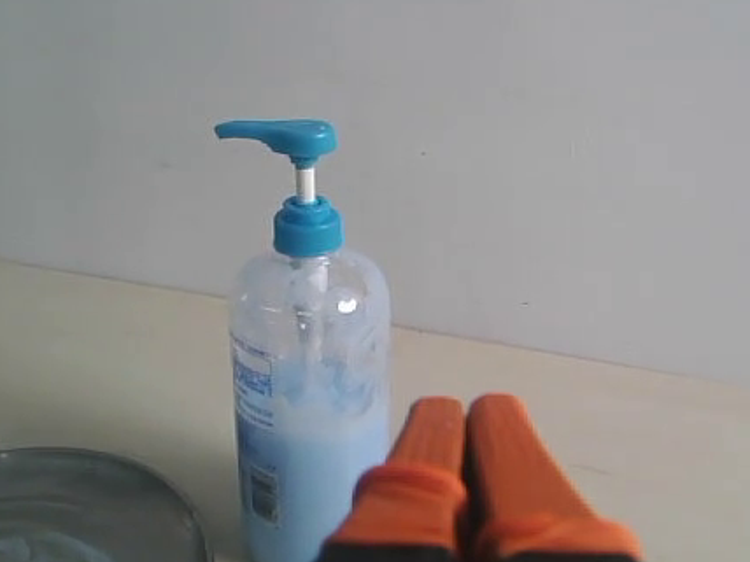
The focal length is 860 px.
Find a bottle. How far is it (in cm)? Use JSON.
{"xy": [307, 414], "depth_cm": 44.4}
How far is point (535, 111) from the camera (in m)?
0.640
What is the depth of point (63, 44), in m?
0.722
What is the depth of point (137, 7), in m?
0.691
